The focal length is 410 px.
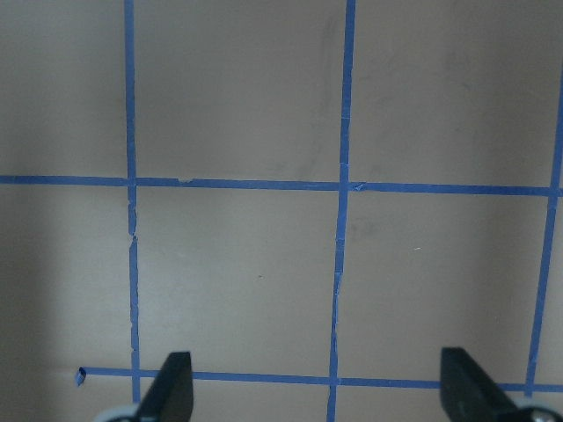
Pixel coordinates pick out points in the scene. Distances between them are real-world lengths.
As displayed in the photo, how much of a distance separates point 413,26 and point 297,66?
13.1cm

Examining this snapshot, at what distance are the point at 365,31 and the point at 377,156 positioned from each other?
0.442ft

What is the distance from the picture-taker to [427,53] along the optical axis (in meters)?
0.44

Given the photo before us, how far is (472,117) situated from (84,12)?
443 mm

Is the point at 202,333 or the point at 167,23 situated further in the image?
the point at 202,333

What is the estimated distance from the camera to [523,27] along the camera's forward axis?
0.43 meters

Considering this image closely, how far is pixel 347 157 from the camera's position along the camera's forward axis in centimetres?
45.8

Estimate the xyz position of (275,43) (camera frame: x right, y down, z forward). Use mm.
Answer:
(-8, -185, 445)

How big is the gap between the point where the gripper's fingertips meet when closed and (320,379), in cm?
36.5

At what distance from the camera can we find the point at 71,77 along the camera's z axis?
457 millimetres

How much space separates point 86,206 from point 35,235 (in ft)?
0.24

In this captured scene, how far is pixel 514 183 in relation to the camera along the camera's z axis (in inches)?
17.95

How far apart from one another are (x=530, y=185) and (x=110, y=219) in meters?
0.48

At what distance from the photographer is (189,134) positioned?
1.512 feet

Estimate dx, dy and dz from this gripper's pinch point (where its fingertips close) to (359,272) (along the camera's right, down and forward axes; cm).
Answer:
(7.7, 1.1, 31.5)

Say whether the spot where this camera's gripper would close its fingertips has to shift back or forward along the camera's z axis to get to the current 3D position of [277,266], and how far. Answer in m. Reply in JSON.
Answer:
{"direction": "forward", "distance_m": 0.317}

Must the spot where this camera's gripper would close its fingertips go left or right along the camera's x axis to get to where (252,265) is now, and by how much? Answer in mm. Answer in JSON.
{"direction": "left", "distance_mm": 47}

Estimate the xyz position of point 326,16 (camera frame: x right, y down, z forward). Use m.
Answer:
(0.047, -0.212, 0.439)

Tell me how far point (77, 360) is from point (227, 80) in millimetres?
384

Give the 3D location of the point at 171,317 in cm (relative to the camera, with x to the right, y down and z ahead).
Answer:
(-13.3, 12.6, 49.0)

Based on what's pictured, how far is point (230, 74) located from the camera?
45.1 cm

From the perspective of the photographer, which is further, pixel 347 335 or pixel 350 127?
pixel 347 335

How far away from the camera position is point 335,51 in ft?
1.46

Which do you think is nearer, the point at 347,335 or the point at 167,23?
the point at 167,23

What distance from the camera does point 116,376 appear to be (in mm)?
503
